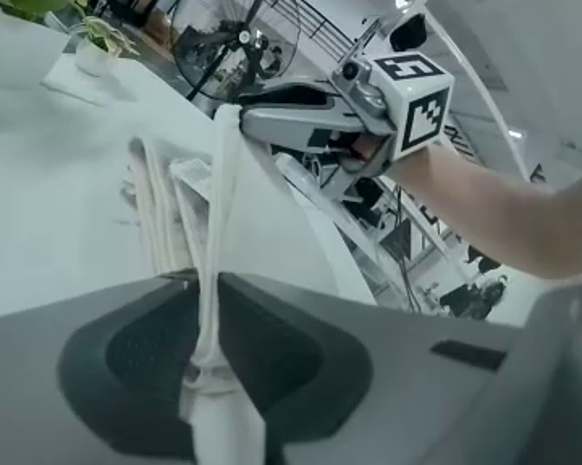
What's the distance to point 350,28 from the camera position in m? 5.471 meters
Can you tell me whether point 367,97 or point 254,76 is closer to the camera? point 367,97
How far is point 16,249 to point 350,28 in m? 7.943 meters
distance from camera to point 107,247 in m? 0.124 meters
